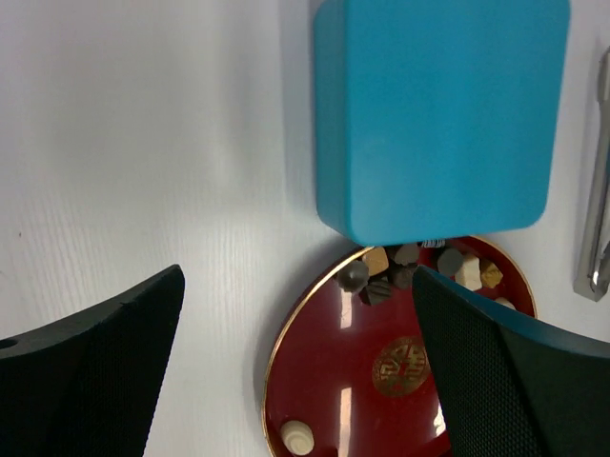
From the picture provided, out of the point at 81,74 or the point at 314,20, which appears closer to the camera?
the point at 81,74

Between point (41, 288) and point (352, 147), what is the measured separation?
24.6 centimetres

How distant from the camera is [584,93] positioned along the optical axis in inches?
14.82

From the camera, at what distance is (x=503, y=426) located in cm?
8.4

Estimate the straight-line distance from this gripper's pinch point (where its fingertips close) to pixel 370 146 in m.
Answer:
0.134

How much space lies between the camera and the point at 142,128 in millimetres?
268

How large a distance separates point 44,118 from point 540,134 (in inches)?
14.30

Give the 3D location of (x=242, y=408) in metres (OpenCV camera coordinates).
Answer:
(-0.058, 0.164, 0.342)

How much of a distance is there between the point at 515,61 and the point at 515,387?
0.269 metres

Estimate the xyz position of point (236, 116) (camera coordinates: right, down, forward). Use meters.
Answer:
(-0.053, -0.087, 0.285)

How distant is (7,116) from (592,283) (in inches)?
22.32

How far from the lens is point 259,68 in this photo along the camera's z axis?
282 mm

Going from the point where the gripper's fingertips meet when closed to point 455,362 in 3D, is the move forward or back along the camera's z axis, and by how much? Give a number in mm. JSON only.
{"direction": "back", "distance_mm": 39}

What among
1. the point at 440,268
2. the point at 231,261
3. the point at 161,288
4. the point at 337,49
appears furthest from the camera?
the point at 440,268

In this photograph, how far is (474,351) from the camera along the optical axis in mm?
98

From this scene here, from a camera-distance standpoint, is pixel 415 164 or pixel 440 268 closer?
pixel 415 164

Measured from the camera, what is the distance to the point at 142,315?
112 mm

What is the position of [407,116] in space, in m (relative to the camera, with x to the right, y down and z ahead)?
(0.069, -0.077, 0.253)

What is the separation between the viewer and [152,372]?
0.390ft

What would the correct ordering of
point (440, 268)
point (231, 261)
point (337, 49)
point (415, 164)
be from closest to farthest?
point (337, 49) < point (415, 164) < point (231, 261) < point (440, 268)

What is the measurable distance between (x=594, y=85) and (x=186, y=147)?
40.5 centimetres

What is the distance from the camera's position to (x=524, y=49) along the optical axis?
0.885 feet

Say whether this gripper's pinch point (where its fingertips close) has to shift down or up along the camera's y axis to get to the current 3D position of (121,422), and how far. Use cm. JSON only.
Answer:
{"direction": "down", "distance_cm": 3.3}

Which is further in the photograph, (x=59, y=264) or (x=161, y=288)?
(x=59, y=264)

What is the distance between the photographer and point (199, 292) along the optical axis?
30.6 centimetres

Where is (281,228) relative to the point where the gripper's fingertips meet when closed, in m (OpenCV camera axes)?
(-0.017, -0.020, 0.165)

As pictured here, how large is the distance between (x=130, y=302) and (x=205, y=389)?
0.255 meters
